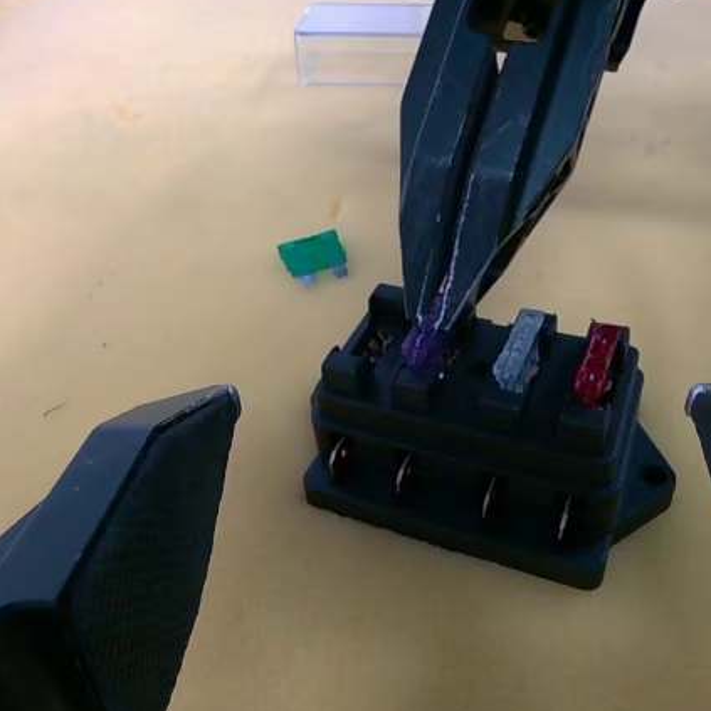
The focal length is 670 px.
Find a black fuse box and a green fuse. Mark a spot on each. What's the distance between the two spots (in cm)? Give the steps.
Black fuse box: pixel (533, 478), depth ≈ 12.3 cm
Green fuse: pixel (306, 256), depth ≈ 20.4 cm
Gap in the image plane ≈ 7.4 cm
Depth gap = 20.4 − 12.3 = 8.1 cm
Straight-line distance = √(gap in the image plane² + depth gap²) = √(7.4² + 8.1²) = 11.0 cm
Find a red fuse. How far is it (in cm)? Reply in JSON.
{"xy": [594, 373], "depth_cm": 12.0}
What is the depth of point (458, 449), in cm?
12.7
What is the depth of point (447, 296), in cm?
12.5
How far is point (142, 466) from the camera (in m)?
0.071
